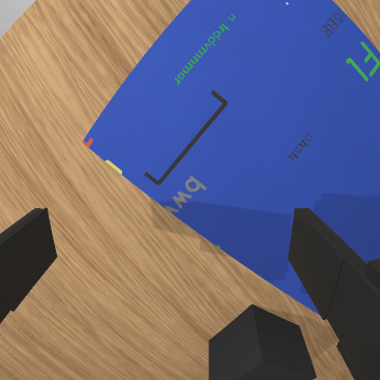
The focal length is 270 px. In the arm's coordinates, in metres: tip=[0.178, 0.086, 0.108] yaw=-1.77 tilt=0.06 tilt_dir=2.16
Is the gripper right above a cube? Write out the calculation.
Cube: at (258, 359)
Where the gripper would land: (175, 207)
Error right in the picture ≈ 0.047 m
Error up in the picture ≈ -0.088 m
Picture right, in the arm's axes = (cos(yaw), sin(yaw)) = (cos(-1.77), sin(-1.77)) = (-0.198, -0.980)
Picture up, in the arm's axes = (-sin(yaw), cos(yaw)) = (0.980, -0.198)
Move = error right × picture right + error up × picture up = 0.047 × (-0.198, -0.980) + (-0.088) × (0.980, -0.198) = (-0.096, -0.029) m
New position = tip + move = (0.178, 0.086) + (-0.096, -0.029) = (0.082, 0.057) m
Distance to move = √((-0.096)² + (-0.029)²) = 0.100 m
Lined up (within 0.02 m)? 0.100 ≥ 0.02, so no
